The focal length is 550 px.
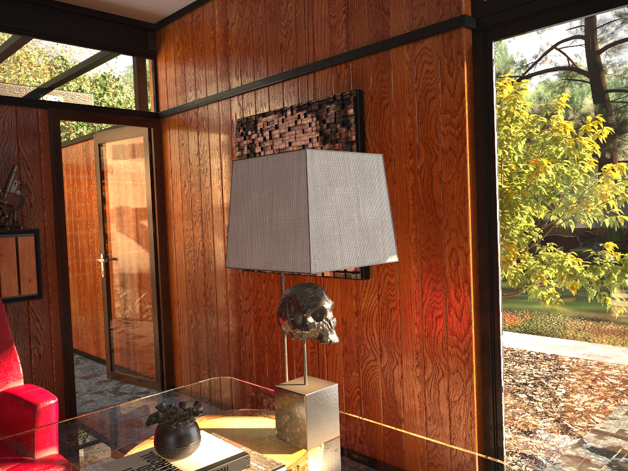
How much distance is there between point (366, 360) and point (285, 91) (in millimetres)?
1444

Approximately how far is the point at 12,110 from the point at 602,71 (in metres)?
3.03

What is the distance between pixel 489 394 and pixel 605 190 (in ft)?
3.00

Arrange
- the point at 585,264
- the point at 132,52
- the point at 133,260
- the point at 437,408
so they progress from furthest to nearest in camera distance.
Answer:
the point at 133,260
the point at 132,52
the point at 437,408
the point at 585,264

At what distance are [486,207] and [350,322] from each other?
2.89ft

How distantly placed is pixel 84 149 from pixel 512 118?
385cm

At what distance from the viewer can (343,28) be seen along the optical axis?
8.49 feet

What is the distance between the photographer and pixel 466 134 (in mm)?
2167

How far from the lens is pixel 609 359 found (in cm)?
191

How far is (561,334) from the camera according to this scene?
2026mm

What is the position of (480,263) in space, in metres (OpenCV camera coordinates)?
(0.67, 0.11, 2.22)

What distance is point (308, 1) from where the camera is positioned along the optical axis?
274 cm

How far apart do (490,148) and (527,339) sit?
2.50ft

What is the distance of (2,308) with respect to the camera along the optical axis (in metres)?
2.07

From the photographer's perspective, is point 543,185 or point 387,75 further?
point 387,75

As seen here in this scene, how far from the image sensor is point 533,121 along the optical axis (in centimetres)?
205

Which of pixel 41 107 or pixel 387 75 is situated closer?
pixel 387 75

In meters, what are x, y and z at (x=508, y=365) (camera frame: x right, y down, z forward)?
(0.77, 0.52, 2.18)

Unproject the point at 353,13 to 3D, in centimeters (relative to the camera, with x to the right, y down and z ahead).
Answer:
(18, -103, 254)

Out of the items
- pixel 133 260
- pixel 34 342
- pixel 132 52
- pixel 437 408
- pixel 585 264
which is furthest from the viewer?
pixel 133 260

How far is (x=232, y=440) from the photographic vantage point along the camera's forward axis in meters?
1.44

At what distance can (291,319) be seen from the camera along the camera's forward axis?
54.3 inches

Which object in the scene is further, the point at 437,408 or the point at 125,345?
the point at 125,345
